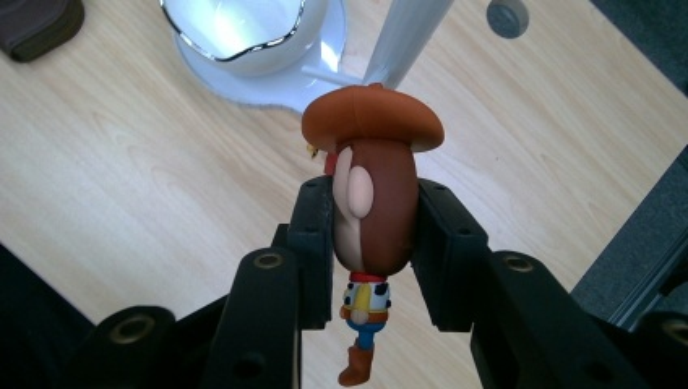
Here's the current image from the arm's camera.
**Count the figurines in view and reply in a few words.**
One figurine

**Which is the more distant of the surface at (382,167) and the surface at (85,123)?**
The surface at (85,123).

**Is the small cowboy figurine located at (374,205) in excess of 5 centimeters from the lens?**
Yes.

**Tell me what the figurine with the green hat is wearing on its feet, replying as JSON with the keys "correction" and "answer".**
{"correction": "The figurine's hat is brown, not green.", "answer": "brown boots"}

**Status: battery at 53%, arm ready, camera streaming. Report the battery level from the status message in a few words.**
53%

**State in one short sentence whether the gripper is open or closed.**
The gripper is closed around a toy's head.

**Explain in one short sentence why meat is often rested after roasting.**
Resting lets the juices settle back through the meat, so less runs out when it is carved.

